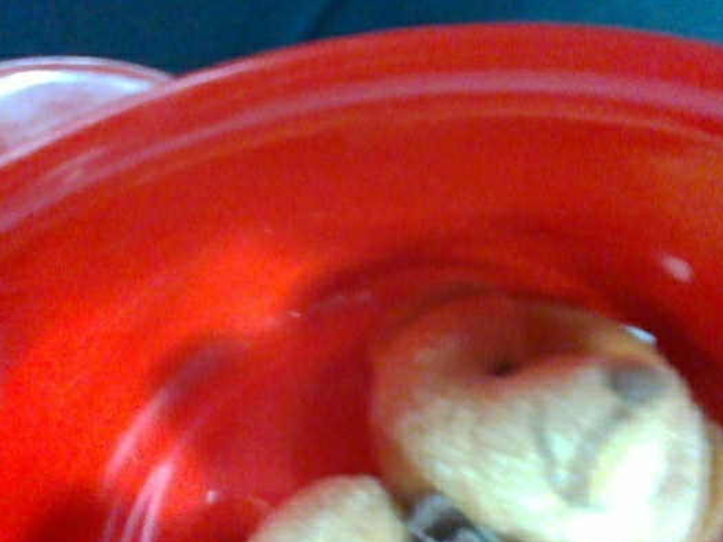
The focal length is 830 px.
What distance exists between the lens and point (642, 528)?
0.390 ft

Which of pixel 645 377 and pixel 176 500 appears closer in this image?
pixel 645 377

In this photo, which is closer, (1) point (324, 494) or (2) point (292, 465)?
(1) point (324, 494)

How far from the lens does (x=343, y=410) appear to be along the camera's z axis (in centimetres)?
16.6

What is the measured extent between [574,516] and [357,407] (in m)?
0.059

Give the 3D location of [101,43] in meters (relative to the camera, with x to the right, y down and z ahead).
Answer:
(-0.053, -0.046, 0.171)

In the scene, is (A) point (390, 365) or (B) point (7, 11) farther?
(B) point (7, 11)

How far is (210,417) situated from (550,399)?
7.8 cm

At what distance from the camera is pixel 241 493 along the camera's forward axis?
6.61 inches

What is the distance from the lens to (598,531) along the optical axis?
0.116 meters

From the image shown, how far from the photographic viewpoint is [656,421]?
11.3 centimetres

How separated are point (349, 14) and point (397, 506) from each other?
99 millimetres

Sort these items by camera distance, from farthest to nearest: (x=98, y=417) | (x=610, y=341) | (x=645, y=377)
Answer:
(x=98, y=417) > (x=610, y=341) > (x=645, y=377)

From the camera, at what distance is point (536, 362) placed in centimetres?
12.8

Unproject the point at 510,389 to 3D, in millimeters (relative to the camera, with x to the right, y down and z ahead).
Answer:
(21, 17, 120)

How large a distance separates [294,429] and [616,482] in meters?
0.072

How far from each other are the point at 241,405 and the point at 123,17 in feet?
0.270

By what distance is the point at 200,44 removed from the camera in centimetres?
17.1

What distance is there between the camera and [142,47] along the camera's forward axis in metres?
0.171

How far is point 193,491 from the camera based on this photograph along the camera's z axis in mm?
168

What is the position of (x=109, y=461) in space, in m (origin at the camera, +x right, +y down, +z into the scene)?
(-0.050, 0.038, 0.164)

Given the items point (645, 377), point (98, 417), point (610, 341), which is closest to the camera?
point (645, 377)
